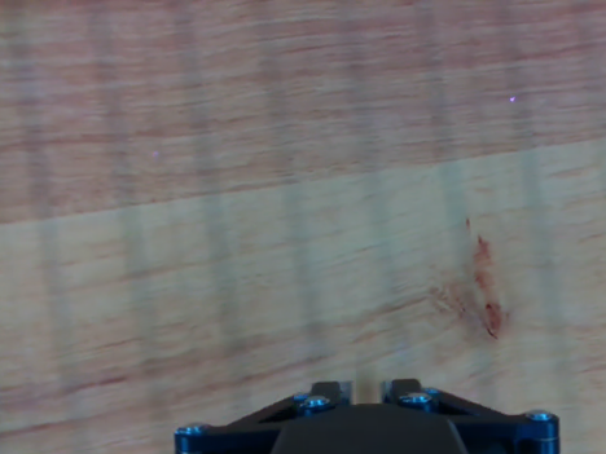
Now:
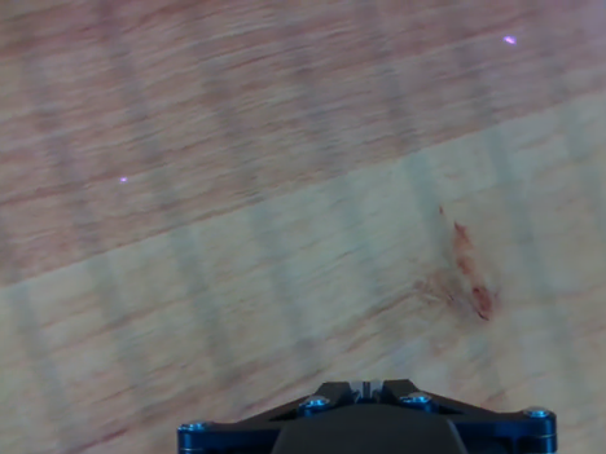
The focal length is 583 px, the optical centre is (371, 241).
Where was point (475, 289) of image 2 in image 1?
[488, 305]
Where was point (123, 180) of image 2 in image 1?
[167, 140]
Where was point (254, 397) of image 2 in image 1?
[253, 371]
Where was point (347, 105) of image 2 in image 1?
[393, 105]
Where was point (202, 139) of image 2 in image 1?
[249, 113]
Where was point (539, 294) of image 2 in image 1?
[548, 320]
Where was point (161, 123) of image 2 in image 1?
[213, 92]
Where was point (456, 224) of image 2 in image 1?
[480, 238]
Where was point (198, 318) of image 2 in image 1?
[214, 285]
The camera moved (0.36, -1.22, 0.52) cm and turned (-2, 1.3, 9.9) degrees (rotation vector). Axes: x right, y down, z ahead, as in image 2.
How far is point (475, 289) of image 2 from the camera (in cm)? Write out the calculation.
In image 1: (488, 305)
Lens distortion: small
Without the rotation = (488, 305) rotated by (2, -1.3, -9.9) degrees = (482, 265)
Disparity in y = 265 − 289 = -24 px
Pixels from centre = 265 − 241 = 24 px
Depth = (focal length × move down − pixels from centre × move ahead) / disparity = (583 × (-1.22) − 24 × 0.52) / (-24) = (-711.26 − 12.48) / (-24) = -723.74 / (-24) = 30.2 cm
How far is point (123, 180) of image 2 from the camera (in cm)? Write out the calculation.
In image 1: (167, 140)
Lens distortion: small
Without the rotation = (167, 140) rotated by (2, -1.3, -9.9) degrees = (135, 156)
Disparity in y = 156 − 180 = -24 px
Pixels from centre = 156 − 241 = -85 px
Depth = (focal length × move down − pixels from centre × move ahead) / disparity = (583 × (-1.22) − (-85) × 0.52) / (-24) = (-711.26 − (-44.2)) / (-24) = -667.06 / (-24) = 27.8 cm
